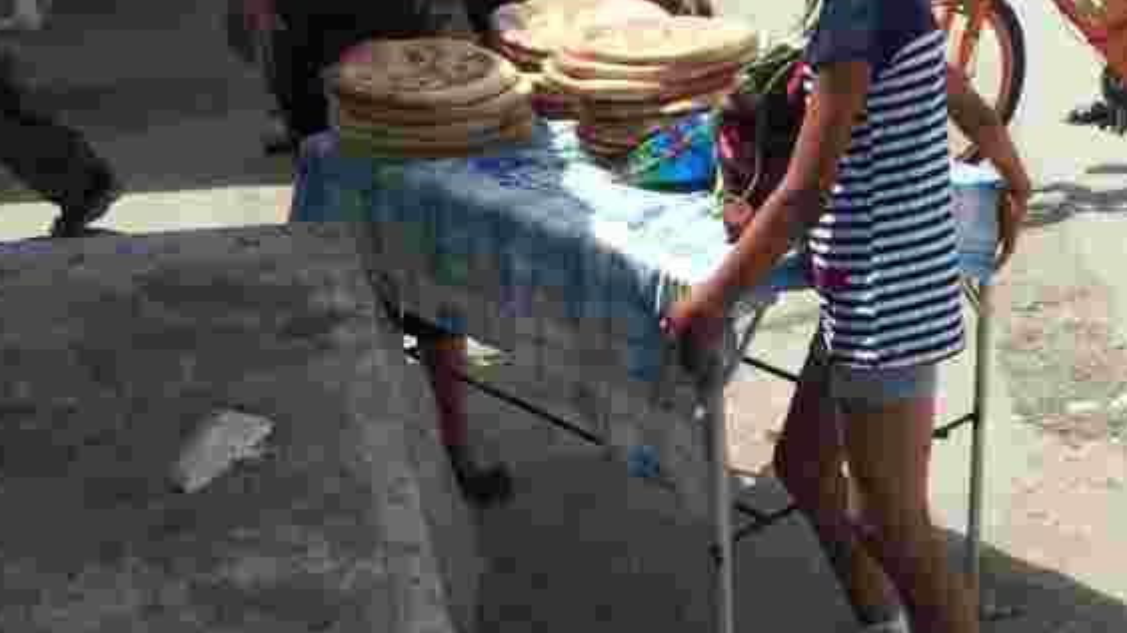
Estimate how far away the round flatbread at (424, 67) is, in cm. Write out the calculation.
Opposite edges: (327, 79), (518, 71)
True size ≈ 40.2 cm
Size in the image = √((518 - 327)² + (79 - 71)²) = 191 px
Focal length ≈ 1810 px
Depth = focal length · true size / size in the image = 1810 · 40.2 / 191 = 381.0 cm
